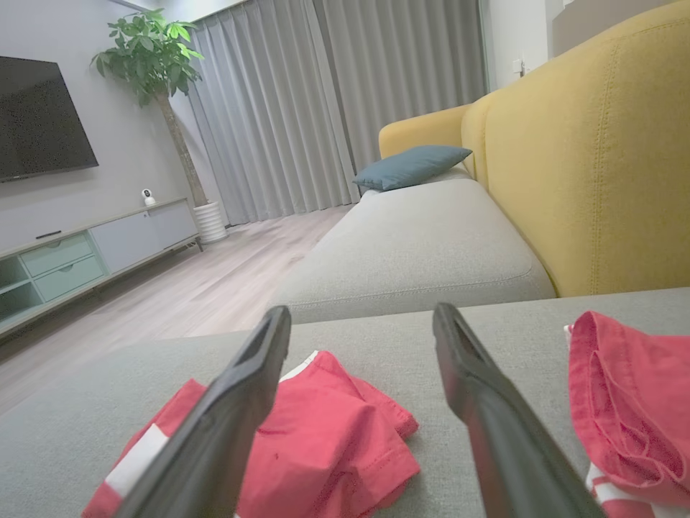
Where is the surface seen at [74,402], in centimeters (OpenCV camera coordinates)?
(-34.2, 18.1, 43.6)

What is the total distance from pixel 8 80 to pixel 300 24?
93.09 inches

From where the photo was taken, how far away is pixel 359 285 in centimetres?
66.6

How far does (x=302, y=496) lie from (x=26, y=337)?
2.63m

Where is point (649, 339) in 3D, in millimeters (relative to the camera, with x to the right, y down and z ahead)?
(184, 48, 200)

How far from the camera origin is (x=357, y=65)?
139.34 inches

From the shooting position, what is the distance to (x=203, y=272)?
252.7cm

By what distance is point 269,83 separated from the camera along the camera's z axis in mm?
3741

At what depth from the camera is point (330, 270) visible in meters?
0.74

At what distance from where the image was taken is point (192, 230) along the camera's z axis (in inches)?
127.45

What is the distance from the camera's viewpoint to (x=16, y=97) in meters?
2.21

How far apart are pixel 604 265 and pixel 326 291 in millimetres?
452

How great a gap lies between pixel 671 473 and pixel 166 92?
392.2cm

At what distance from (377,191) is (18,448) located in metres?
1.63

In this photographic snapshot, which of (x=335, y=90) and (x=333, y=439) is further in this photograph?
(x=335, y=90)

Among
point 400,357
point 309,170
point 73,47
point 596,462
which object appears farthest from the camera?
point 309,170

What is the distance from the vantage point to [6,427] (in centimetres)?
42.4

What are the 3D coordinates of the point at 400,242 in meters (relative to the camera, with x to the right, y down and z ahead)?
(0.122, -0.034, 0.778)

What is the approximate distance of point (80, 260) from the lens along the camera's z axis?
7.242 ft

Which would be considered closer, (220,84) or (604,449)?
(604,449)

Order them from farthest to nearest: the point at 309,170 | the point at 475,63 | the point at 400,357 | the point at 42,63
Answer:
the point at 309,170 > the point at 475,63 > the point at 42,63 > the point at 400,357

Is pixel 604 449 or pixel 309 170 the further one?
pixel 309 170

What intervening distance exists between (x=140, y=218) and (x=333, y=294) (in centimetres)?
255.4
